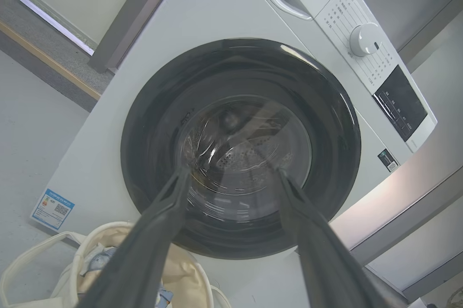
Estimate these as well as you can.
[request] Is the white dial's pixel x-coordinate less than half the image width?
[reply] no
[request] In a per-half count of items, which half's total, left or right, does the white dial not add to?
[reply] left
